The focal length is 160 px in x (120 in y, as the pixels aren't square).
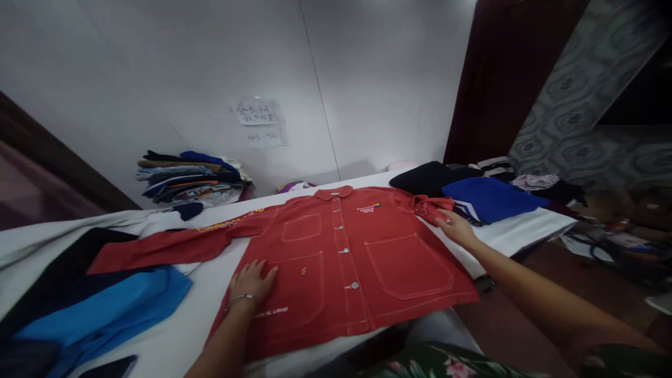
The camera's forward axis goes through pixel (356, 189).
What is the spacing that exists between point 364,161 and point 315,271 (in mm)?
1489

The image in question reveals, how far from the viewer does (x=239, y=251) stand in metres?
0.53

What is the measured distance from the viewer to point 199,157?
43.96 inches

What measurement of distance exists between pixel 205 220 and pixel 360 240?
2.174ft

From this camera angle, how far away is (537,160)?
1.72 metres

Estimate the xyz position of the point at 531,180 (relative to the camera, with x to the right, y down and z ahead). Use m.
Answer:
(1.838, -0.126, 1.710)

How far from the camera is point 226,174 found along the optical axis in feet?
3.53

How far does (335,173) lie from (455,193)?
1.25m

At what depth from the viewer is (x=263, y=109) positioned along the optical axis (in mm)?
1163

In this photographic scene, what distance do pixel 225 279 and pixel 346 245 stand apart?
1.155ft

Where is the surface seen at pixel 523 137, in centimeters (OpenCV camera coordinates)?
(173.8, -71.9, 168.9)

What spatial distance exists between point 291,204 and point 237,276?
1.312ft

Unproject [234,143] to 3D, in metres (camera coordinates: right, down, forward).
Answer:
(-0.915, -0.463, 1.225)

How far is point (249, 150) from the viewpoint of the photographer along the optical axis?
4.288ft

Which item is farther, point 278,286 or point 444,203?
point 444,203

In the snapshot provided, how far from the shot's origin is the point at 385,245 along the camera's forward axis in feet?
1.64

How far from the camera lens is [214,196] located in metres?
1.04

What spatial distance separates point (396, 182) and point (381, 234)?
0.46m

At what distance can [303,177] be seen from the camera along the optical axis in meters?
1.60
